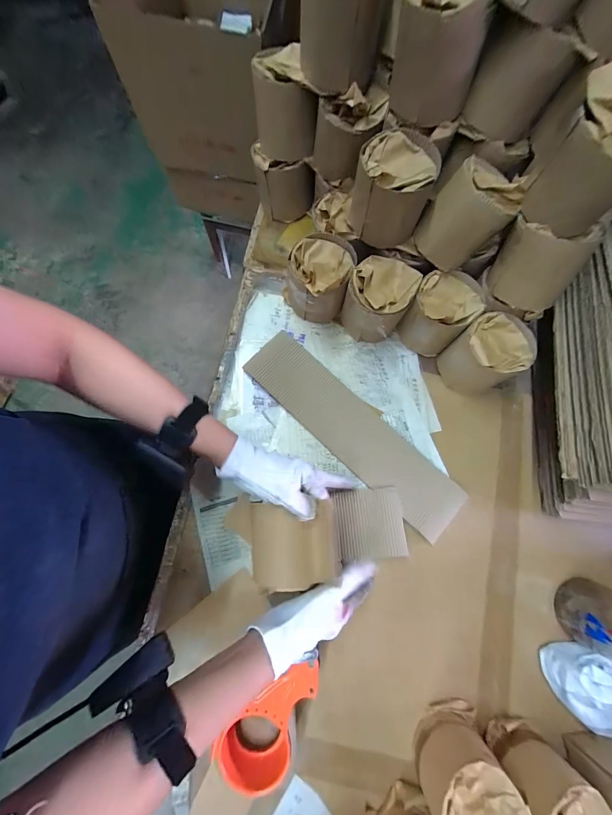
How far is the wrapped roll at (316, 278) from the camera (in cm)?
50.5
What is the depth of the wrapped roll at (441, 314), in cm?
50.0
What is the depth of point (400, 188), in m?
0.40
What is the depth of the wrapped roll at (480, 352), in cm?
48.6
